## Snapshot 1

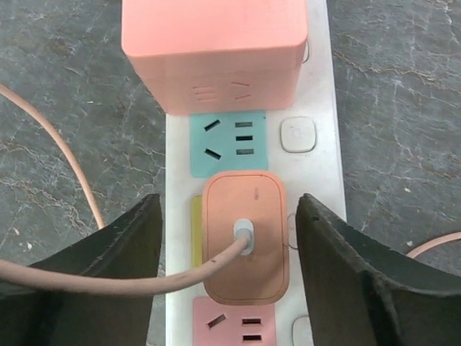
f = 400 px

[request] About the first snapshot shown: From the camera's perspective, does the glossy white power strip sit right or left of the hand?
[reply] right
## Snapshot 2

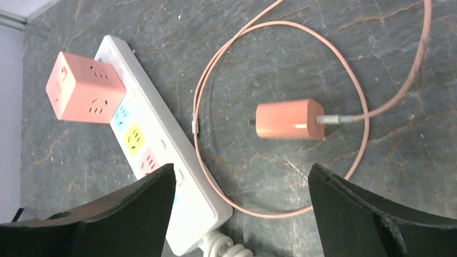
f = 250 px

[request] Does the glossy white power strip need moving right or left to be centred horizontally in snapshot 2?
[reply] right
